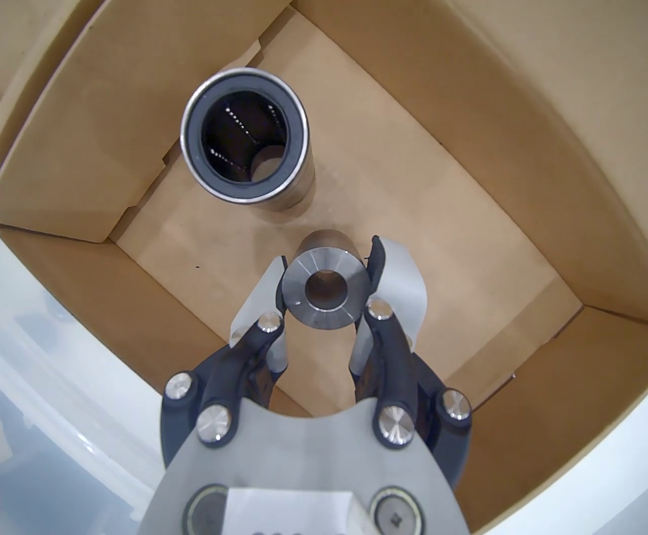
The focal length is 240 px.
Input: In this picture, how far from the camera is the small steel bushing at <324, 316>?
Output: It's roughly 0.11 m from the lens.
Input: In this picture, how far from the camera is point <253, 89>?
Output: It's roughly 0.09 m from the lens.
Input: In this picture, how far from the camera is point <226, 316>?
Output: It's roughly 0.17 m from the lens.
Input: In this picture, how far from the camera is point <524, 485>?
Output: It's roughly 0.12 m from the lens.
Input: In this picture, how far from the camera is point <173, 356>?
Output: It's roughly 0.14 m from the lens.
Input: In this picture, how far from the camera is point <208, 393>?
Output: It's roughly 0.06 m from the lens.
